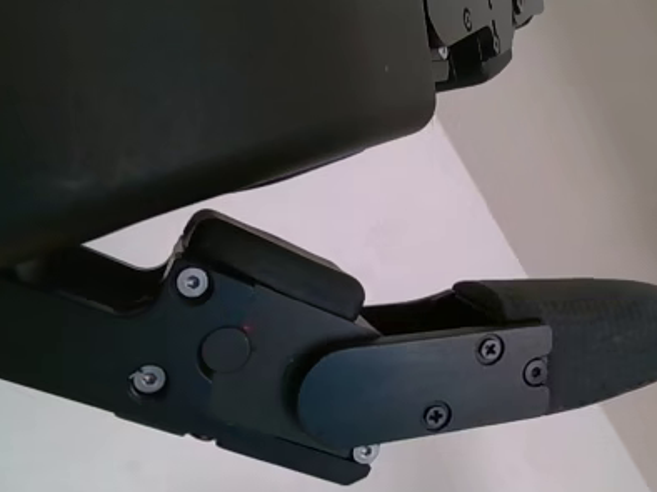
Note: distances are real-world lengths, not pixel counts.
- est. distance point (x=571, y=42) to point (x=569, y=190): 0.144 meters
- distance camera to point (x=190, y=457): 0.290 meters
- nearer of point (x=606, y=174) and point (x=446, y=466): point (x=446, y=466)
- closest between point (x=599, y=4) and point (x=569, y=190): point (x=599, y=4)
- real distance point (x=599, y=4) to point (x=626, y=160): 0.146 meters
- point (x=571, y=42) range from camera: 0.573 meters
